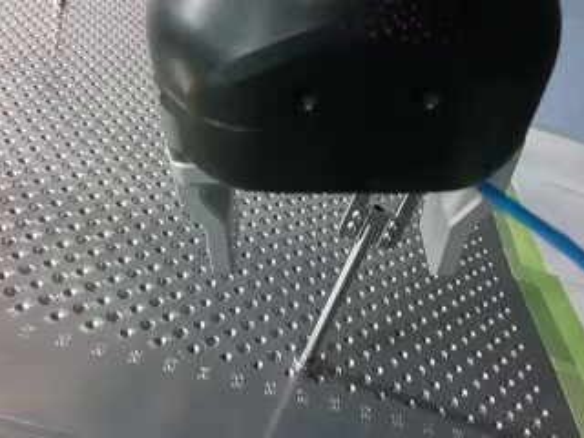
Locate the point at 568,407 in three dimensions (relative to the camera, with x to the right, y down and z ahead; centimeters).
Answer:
(19.3, 13.2, 38.5)

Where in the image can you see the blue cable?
(577,252)

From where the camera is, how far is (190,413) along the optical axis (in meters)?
0.293

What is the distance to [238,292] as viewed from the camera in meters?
0.383

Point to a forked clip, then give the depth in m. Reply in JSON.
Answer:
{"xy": [373, 219], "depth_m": 0.277}

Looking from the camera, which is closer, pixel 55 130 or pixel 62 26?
pixel 55 130

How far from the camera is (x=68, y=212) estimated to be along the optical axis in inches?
15.50

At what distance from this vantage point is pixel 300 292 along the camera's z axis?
398mm

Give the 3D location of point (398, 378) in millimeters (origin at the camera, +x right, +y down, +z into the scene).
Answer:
(70, 104, 359)

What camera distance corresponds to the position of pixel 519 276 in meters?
0.505

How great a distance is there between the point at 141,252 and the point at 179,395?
0.388 ft

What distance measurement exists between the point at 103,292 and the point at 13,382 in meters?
0.078

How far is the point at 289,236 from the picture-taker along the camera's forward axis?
44.9cm

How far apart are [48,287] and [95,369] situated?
0.067 meters

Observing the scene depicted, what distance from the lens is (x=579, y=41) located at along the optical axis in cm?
109.7

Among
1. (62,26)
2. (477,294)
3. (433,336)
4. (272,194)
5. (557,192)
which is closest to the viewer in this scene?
(433,336)

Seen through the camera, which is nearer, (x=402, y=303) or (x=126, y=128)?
(x=402, y=303)

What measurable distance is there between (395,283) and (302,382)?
139mm

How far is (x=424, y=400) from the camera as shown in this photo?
351mm
